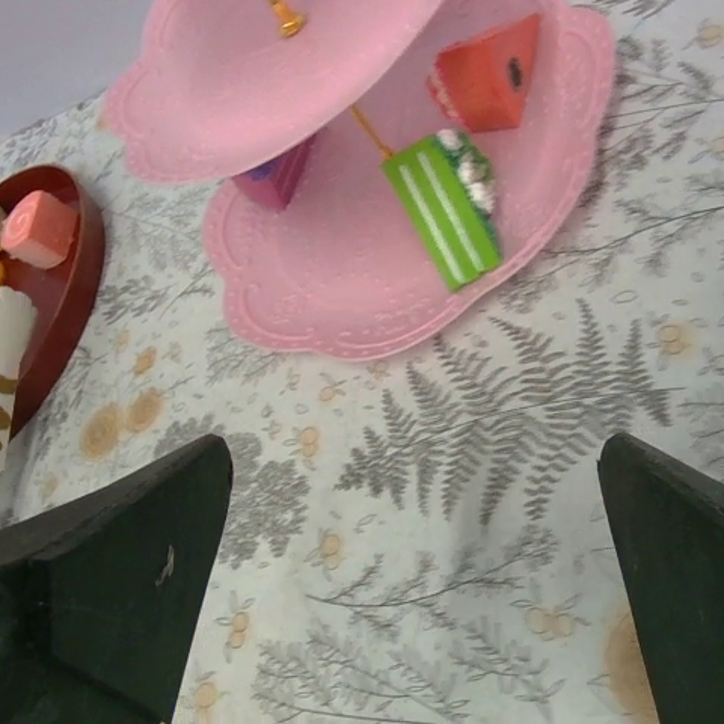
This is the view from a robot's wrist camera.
If something struck the pink pastry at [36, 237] on its right as seen in the photo, would the pink pastry move toward the edge or the middle of the frame? the edge
Which side, left or right, should the arm veer to avoid clipping the pink pastry? right
